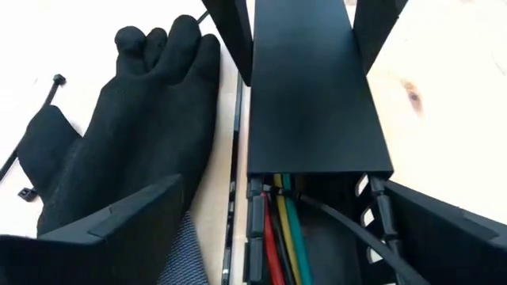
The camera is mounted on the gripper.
How far left or right should I steer the arm to line up with the slotted bar near (385, 212)?
Laterally, the slotted bar near (385, 212) lies away from the gripper tips by 3.4 cm right.
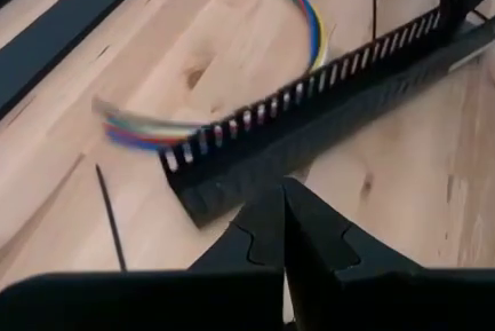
How far left or right should I steer the arm to line up with the duct near (340, 119)?
Laterally, the duct near (340, 119) lies away from the gripper tips by 6.9 cm right.
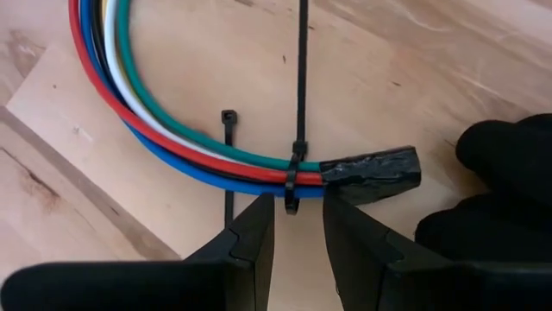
How far left or right should I steer the arm to line up with the black glove near (500, 190)?
Laterally, the black glove near (500, 190) lies away from the gripper tips by 6.6 cm right.
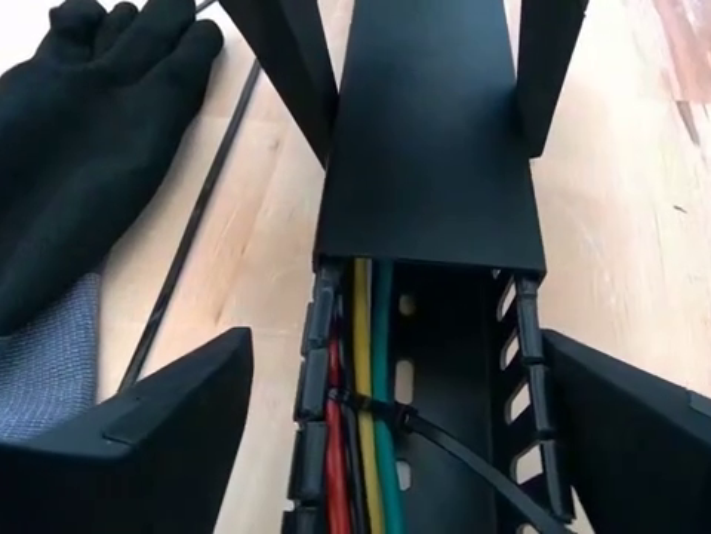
How far left or right should I steer the arm to line up with the closed cover near (431, 163)?
Laterally, the closed cover near (431, 163) lies away from the gripper tips by 0.8 cm right.
